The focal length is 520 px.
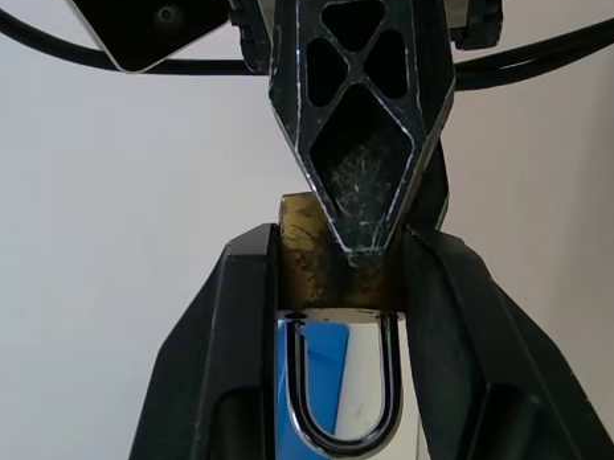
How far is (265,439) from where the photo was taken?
6.5 cm

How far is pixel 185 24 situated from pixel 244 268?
0.105 meters

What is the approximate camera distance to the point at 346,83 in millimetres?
78

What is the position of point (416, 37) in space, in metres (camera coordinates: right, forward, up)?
(0.016, 0.078, 0.029)

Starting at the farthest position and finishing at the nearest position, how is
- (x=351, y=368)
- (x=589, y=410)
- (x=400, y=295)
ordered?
(x=351, y=368), (x=400, y=295), (x=589, y=410)

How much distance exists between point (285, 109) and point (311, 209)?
0.017 m

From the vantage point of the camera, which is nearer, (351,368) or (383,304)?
(383,304)

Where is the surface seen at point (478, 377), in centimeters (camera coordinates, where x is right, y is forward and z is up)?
(2.0, 6.3, -1.8)

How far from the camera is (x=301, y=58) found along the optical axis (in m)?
0.080

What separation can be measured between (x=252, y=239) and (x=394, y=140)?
2.7cm

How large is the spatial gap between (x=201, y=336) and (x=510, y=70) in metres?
0.126

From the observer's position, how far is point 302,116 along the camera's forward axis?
79mm

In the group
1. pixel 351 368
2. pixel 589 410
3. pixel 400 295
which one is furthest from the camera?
pixel 351 368

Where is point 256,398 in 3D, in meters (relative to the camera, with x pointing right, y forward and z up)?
(-0.006, 0.062, -0.020)

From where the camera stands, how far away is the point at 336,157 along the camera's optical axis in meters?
0.082

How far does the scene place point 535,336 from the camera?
0.226 ft

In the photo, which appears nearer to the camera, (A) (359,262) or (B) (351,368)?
(A) (359,262)

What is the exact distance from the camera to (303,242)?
0.283ft

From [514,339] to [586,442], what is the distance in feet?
0.045

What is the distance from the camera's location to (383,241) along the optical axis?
8.4cm

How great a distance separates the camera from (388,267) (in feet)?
0.281
